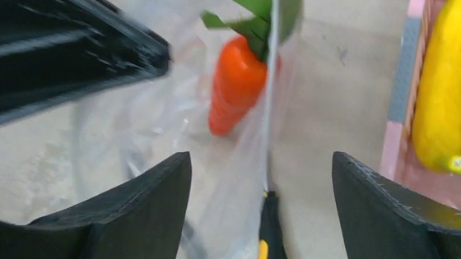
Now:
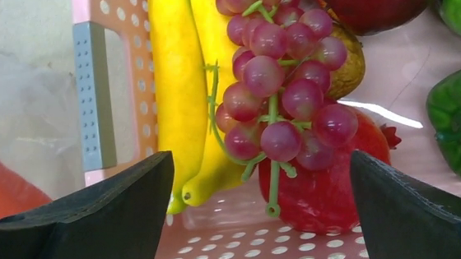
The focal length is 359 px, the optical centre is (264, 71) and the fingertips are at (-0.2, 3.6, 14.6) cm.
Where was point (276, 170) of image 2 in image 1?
out of view
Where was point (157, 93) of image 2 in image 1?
[423, 86]
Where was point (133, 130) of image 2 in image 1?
[409, 108]
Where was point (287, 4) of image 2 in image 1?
out of view
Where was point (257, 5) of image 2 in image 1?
out of view
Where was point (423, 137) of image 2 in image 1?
out of view
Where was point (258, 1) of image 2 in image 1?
out of view
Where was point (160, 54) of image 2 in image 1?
[439, 58]
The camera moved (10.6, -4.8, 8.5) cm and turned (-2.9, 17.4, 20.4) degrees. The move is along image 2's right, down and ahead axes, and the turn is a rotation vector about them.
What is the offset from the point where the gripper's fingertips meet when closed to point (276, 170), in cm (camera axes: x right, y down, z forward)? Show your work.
In image 1: out of view, so can't triangulate
Estimated depth: about 16.3 cm
Right of the camera = (x - centre x) * depth / focal length = (276 - 264) * 16.3 / 359 = 0.5 cm
Down from the camera = (y - centre y) * depth / focal length = (170 - 71) * 16.3 / 359 = 4.5 cm
Offset = (right, down, depth) - fingertips = (0.5, 4.5, 16.3) - (-0.2, 3.6, 14.6) = (0.7, 0.9, 1.7) cm
Between the fingers? maybe
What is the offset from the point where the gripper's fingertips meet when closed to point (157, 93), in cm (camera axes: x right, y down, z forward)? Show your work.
In image 1: (423, 86)
Lens distortion: small
Corrected for the turn = (423, 86) rotated by (2.9, -17.4, -20.4) degrees = (300, 34)
Shift in x = 300 - 157 = 143 px
Pixels from centre = 300 - 264 = 36 px
Depth = (focal length * move right - pixels from centre * move ahead) / shift = (359 * 10.6 - 36 * 8.5) / 143 = (3805.4 - 306) / 143 = 3499.4 / 143 = 24.5 cm
Right of the camera = (x - centre x) * depth / focal length = (157 - 264) * 24.5 / 359 = -7.3 cm
Down from the camera = (y - centre y) * depth / focal length = (93 - 71) * 24.5 / 359 = 1.5 cm
Offset = (right, down, depth) - fingertips = (-7.3, 1.5, 24.5) - (-0.2, 3.6, 14.6) = (-7.1, -2.1, 9.9) cm
Between the fingers? no
